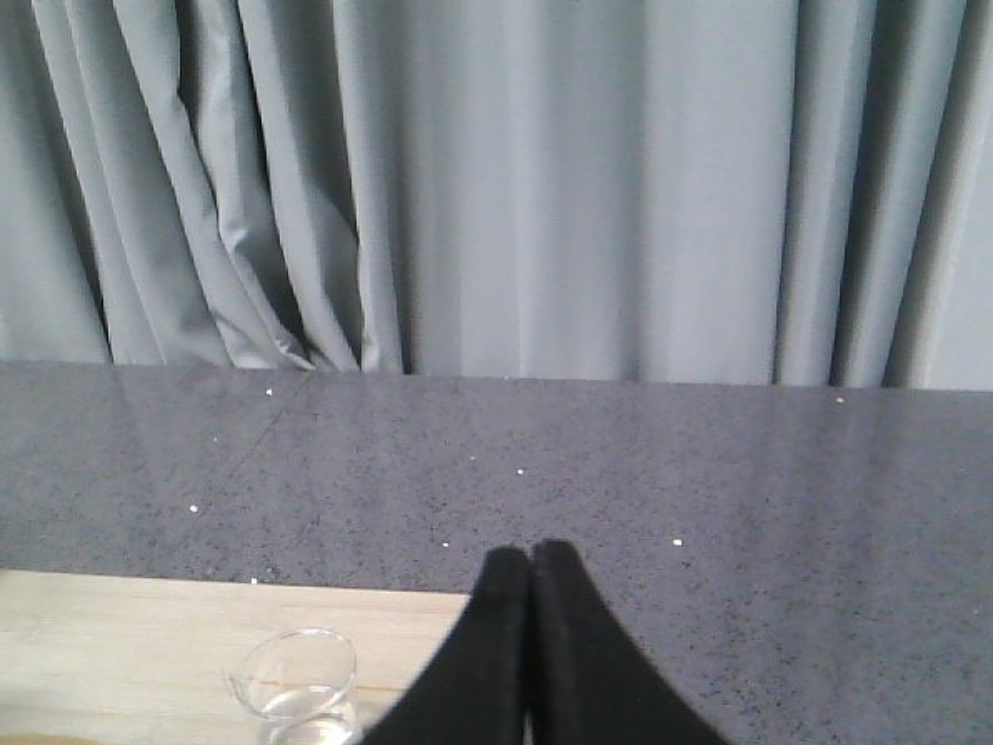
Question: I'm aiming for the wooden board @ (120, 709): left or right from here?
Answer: left

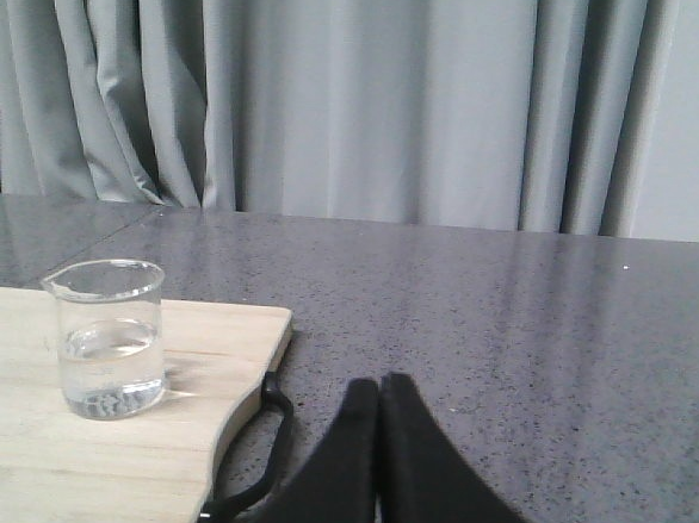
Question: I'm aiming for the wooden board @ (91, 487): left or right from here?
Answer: left

